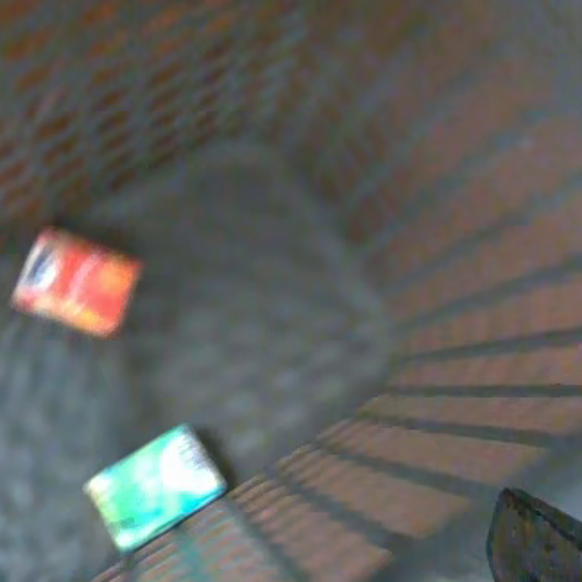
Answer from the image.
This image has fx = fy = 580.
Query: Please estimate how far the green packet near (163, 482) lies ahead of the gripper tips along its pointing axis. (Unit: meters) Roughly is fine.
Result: 0.23 m or so.
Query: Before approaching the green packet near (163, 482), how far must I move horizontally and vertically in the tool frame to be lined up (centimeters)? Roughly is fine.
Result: The gripper should go 3 cm left and 19 cm down.
